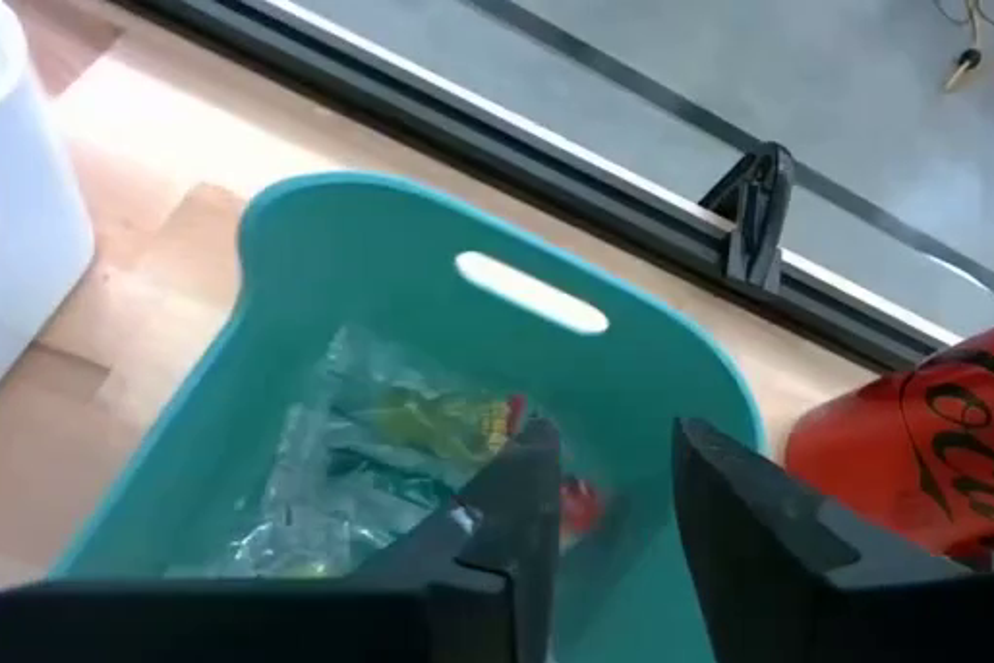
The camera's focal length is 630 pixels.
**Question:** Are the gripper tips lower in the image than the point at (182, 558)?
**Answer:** No.

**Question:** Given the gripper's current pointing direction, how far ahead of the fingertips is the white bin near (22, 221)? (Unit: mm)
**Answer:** 65mm.

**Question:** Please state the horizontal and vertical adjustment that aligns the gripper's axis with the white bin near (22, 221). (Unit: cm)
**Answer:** Left: 15cm / up: 3cm.

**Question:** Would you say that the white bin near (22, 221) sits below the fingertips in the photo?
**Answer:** No.

